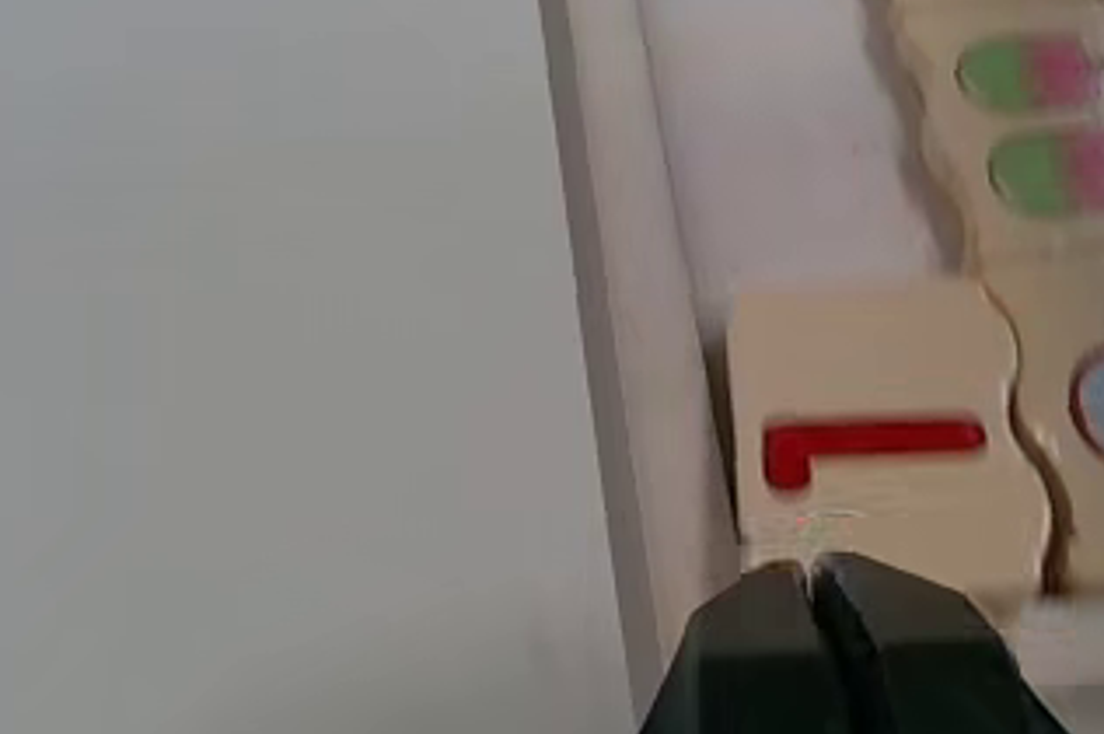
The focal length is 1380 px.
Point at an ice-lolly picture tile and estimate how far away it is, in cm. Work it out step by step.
Location: (875, 445)
Opposite edges: (733, 460), (1016, 442)
Size in the image = √((1016 − 733)² + (460 − 442)²) = 284 px
Actual size ≈ 2.7 cm
Distance = focal length × actual size ÷ size in the image = 1380 × 2.7 ÷ 284 = 13.1 cm
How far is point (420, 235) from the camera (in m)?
0.15
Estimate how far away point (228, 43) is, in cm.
16.1
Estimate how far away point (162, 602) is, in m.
0.13
